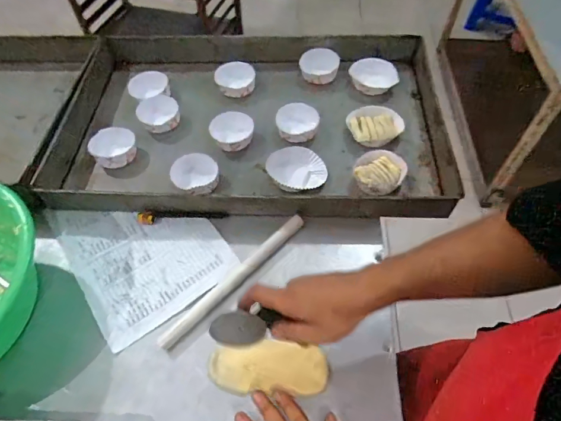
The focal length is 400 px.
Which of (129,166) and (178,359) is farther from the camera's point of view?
(129,166)

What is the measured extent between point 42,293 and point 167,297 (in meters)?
0.179

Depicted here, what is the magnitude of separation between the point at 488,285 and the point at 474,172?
4.912 ft

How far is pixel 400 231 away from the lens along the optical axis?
2.003ft

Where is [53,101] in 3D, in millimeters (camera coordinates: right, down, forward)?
(-463, -223, 813)

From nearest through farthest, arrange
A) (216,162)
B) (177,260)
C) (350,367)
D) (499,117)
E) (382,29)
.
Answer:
(350,367)
(177,260)
(216,162)
(499,117)
(382,29)

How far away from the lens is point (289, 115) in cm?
73.2

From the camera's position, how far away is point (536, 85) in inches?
64.01

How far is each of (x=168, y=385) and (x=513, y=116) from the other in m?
1.732

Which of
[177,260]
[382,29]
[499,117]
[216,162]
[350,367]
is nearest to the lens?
[350,367]

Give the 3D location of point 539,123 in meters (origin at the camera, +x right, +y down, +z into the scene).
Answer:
(0.800, -0.270, 1.233)

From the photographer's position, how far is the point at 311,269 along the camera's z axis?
0.590 metres

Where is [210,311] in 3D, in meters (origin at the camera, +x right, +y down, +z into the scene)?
(-0.098, 0.141, 0.558)

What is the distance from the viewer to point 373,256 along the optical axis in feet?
1.958

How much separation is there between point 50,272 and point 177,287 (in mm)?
192

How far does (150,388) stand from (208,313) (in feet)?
0.382

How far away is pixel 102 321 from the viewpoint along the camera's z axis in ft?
1.794

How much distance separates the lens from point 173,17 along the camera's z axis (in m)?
2.117

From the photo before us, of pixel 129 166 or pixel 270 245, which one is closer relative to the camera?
pixel 270 245

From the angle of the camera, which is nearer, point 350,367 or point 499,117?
point 350,367

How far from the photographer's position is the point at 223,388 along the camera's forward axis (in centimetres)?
50.1

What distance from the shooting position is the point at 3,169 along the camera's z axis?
2.351 feet

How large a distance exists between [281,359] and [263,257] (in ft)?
0.497
